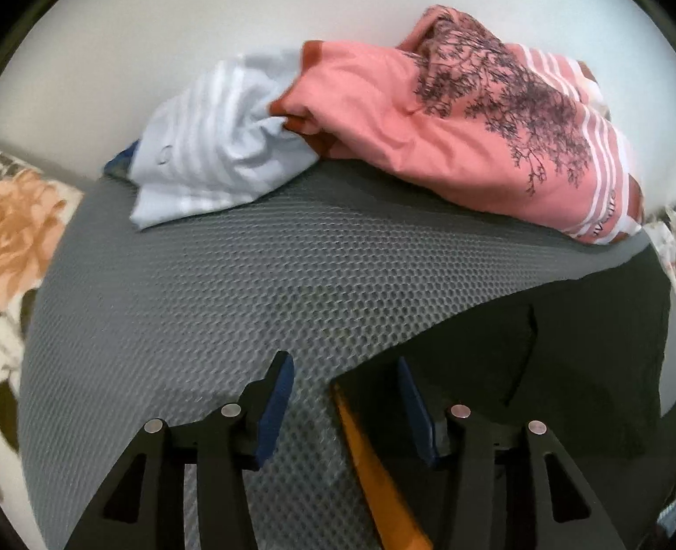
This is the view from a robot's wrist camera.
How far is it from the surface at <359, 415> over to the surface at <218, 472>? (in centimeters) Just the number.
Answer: 6.9
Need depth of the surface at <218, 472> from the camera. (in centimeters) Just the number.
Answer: 4.8
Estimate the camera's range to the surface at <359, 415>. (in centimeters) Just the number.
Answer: 10.4
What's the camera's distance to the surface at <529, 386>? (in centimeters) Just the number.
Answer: 11.5
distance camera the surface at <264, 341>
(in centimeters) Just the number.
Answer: 12.1
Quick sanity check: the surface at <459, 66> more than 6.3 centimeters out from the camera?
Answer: yes
